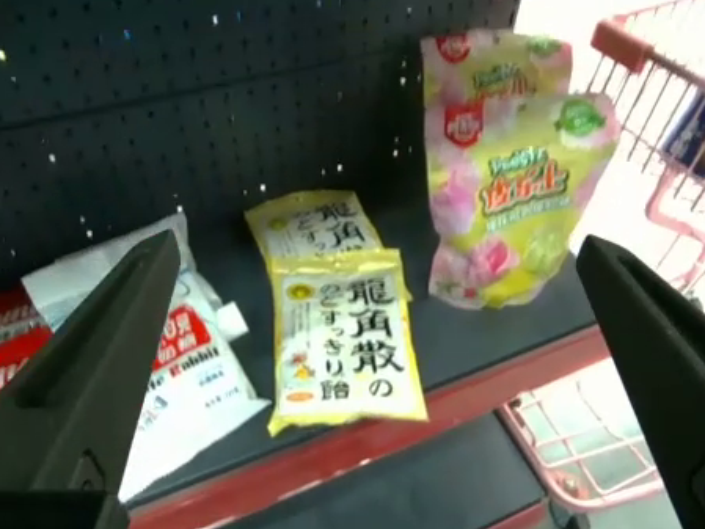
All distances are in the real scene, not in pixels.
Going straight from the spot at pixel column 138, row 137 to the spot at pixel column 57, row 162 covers 79 millimeters.
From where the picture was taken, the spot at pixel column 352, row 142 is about 612 millimeters away.
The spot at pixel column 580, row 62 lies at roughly 578 millimeters from the camera.
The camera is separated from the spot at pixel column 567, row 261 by 579 millimeters.
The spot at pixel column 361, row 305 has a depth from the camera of 498 millimeters.
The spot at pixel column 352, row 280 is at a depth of 524 millimeters.
